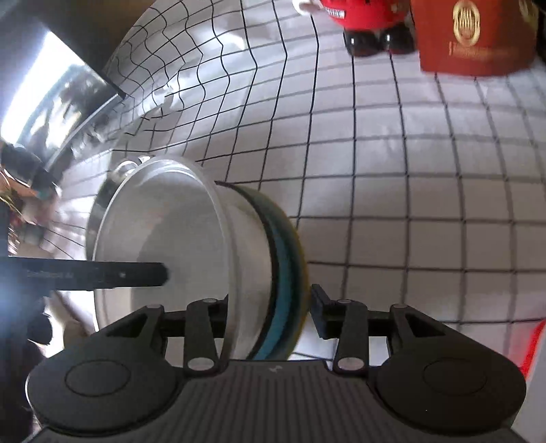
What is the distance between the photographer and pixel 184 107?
38.3 cm

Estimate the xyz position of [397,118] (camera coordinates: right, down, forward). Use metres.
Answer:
(0.114, -0.104, 0.207)

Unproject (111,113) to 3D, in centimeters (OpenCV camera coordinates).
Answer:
(-42.9, -29.3, 50.4)

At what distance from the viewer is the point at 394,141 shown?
0.203m

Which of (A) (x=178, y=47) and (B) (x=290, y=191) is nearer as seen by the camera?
(B) (x=290, y=191)

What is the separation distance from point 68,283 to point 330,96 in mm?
293

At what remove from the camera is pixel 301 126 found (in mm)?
255

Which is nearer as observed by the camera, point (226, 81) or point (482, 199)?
point (482, 199)

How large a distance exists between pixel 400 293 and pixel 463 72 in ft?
0.781

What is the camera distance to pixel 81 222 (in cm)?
47.5

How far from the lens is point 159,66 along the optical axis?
0.373 metres

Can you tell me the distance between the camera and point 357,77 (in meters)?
0.242

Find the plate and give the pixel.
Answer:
(285, 273)

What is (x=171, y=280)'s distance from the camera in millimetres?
159

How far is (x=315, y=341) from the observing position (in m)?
0.188

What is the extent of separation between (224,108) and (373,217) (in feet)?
0.847

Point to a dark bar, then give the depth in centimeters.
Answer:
[96,273], 13.3 centimeters

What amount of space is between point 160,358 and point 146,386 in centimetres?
1.1

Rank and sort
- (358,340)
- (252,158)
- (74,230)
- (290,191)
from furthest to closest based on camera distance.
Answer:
(74,230), (252,158), (290,191), (358,340)
